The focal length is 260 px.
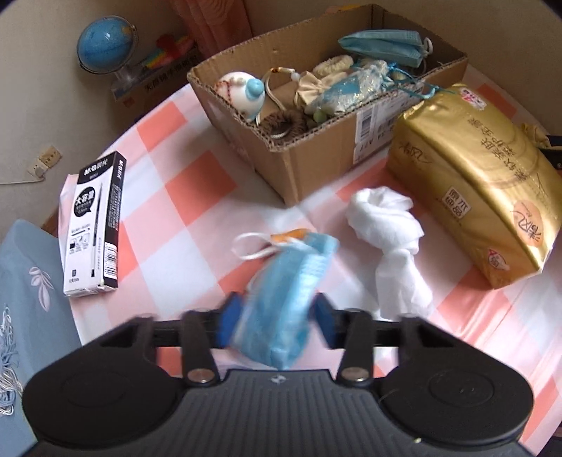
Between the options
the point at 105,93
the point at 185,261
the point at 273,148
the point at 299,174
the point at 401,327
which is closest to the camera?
the point at 401,327

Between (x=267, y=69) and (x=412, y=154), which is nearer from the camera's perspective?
(x=412, y=154)

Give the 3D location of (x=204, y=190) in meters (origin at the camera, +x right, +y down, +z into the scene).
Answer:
(-0.064, -0.040, 0.219)

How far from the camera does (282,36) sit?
195 millimetres

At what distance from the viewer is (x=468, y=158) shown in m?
0.121

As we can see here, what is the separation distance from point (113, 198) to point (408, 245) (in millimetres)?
259

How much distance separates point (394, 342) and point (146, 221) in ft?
0.721

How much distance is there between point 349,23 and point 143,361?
32.5 cm

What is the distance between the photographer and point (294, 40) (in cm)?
20.3

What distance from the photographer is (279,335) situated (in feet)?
0.410

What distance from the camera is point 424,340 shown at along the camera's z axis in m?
0.079

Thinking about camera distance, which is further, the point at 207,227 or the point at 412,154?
the point at 207,227

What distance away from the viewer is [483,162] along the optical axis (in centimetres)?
11.8

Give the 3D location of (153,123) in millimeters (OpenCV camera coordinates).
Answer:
(-149, -134, 267)

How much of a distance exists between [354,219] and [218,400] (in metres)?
0.132

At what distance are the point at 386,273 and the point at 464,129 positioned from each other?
0.357ft

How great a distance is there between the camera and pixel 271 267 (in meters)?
0.145

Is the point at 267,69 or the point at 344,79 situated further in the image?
the point at 267,69

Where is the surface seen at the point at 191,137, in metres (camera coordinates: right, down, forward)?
(-0.089, -0.101, 0.245)

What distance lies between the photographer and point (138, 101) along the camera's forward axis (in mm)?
708

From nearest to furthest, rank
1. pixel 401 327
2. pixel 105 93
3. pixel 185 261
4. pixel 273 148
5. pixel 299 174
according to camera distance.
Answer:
1. pixel 401 327
2. pixel 273 148
3. pixel 299 174
4. pixel 185 261
5. pixel 105 93

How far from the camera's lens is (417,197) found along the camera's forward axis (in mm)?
175

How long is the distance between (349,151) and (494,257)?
124 millimetres
